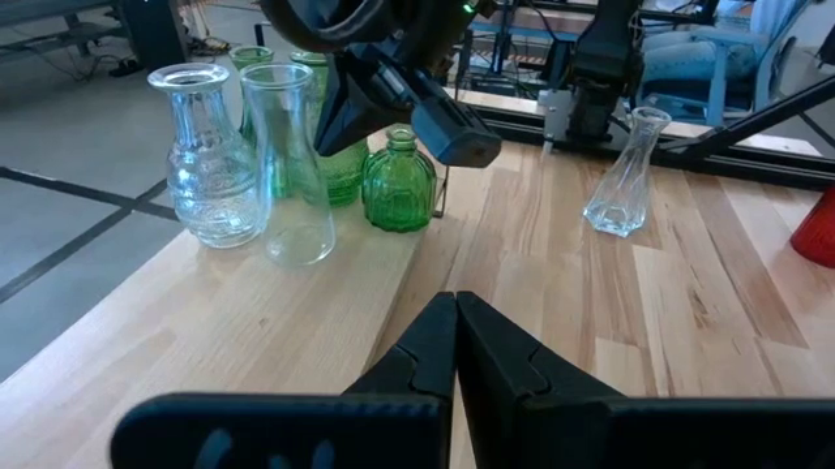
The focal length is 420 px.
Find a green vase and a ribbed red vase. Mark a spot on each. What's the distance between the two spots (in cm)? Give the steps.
Green vase: at (398, 177), depth ~ 35.9 cm
Ribbed red vase: at (813, 240), depth ~ 44.6 cm
Offset in the image plane ~ 44.1 cm
Depth offset = 44.6 - 35.9 = 8.7 cm
Distance = sqrt(offset in the image plane**2 + depth offset**2) = sqrt(44.1**2 + 8.7**2) = 44.9 cm
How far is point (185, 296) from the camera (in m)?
0.306
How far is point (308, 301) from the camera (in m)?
0.309
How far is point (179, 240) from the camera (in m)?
0.352
